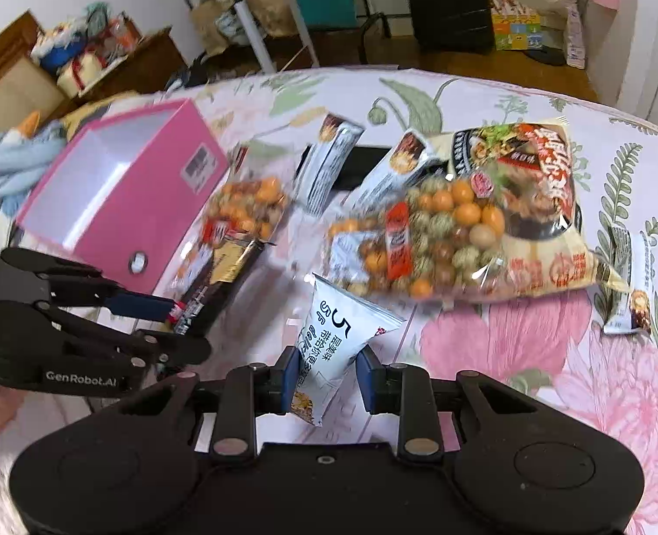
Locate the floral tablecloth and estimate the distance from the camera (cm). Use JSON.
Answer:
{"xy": [590, 370], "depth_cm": 16.2}

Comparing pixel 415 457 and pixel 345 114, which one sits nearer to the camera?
pixel 415 457

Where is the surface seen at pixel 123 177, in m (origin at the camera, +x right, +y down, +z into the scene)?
(-0.187, -0.084, 0.247)

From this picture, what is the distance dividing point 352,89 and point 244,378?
420mm

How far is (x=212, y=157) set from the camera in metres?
0.348

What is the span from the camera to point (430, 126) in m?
0.317

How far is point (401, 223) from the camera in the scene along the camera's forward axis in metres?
0.219

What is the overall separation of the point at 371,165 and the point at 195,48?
183.7 cm

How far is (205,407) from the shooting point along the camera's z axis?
0.084m

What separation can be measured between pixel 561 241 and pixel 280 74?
0.507 m

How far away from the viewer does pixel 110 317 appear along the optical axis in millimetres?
314

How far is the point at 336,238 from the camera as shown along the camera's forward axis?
25.7 cm

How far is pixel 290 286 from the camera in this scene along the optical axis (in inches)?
10.54

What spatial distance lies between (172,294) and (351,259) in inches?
7.27

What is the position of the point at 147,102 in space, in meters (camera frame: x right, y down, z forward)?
(-0.466, -0.431, 0.663)

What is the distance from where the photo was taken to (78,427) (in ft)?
0.163

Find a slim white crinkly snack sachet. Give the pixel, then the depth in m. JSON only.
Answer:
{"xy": [334, 349], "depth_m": 0.135}

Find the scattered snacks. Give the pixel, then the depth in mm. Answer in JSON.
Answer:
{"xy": [451, 222], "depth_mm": 195}

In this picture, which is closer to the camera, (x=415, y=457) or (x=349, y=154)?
(x=415, y=457)

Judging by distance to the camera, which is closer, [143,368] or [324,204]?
[143,368]
